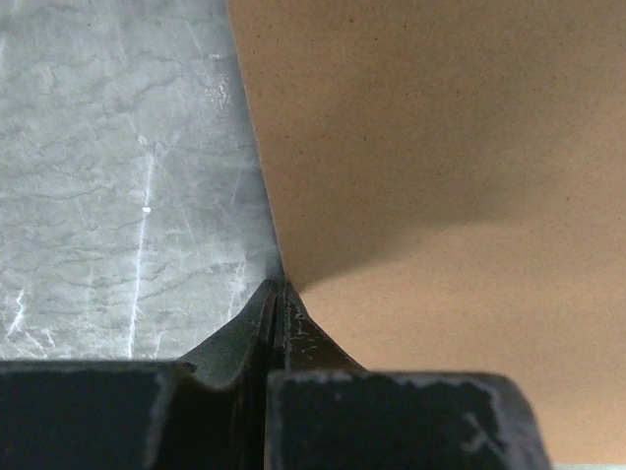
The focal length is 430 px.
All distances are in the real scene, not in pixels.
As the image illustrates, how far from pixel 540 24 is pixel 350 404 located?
90mm

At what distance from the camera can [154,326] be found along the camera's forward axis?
174 millimetres

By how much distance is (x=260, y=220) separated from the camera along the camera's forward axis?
0.426ft

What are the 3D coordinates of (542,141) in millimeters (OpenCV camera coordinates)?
(57, -23, 107)

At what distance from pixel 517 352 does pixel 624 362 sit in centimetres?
4.7

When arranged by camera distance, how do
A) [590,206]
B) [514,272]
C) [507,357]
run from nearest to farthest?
[590,206] → [514,272] → [507,357]

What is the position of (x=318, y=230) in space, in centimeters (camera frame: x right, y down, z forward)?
(0.2, -0.1, 13.1)

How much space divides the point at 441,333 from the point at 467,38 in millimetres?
115

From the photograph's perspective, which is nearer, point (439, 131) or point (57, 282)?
point (439, 131)

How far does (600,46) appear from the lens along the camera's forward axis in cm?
9.1

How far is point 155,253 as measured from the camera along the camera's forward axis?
0.14m

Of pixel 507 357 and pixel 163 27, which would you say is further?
pixel 507 357

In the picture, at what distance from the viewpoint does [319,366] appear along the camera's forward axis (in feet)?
0.25

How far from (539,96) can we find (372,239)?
2.31 inches

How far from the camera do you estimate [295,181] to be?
11.8 cm

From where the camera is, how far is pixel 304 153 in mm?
111

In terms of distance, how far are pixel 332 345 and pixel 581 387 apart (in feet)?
0.56

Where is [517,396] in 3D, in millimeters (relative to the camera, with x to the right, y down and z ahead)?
(16, 13, 34)

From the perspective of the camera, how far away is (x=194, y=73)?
0.319 feet

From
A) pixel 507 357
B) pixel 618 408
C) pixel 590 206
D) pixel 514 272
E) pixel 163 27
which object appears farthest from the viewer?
pixel 618 408

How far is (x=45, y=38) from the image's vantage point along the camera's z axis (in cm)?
9.2

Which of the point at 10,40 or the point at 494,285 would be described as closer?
the point at 10,40

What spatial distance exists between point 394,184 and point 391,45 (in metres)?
0.04
